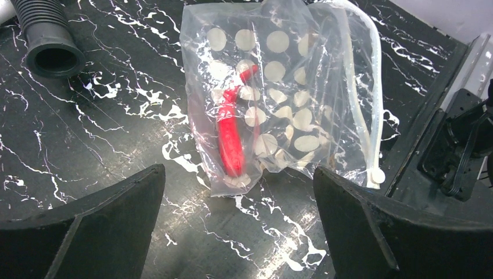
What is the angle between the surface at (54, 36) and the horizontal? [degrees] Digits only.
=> 20
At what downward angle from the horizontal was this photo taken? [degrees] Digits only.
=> 62
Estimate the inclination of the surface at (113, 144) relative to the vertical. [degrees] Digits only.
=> 90
